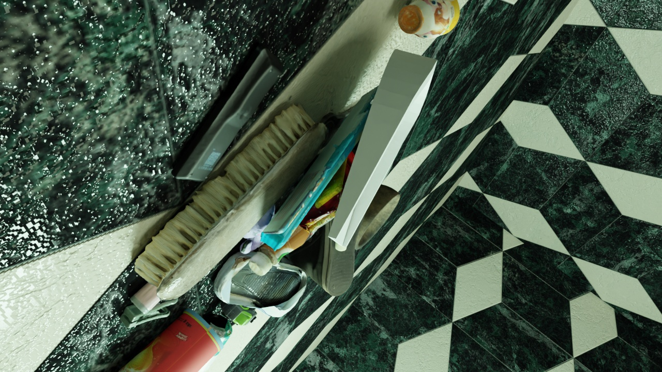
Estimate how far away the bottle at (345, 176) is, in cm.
81.6
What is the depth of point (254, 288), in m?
0.80
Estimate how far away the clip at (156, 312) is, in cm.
58.8
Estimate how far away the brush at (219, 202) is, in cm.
54.3
